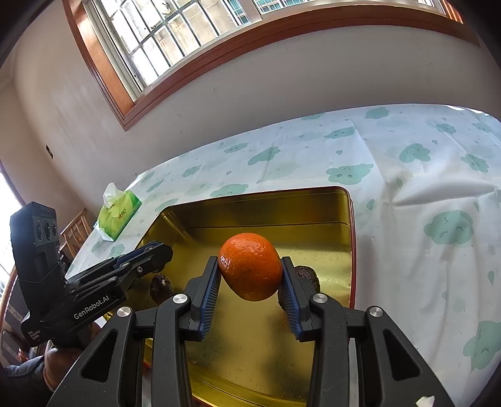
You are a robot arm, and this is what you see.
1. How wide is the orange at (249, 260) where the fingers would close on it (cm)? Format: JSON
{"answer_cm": 3.3}
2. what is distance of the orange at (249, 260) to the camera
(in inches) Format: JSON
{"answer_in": 3.9}
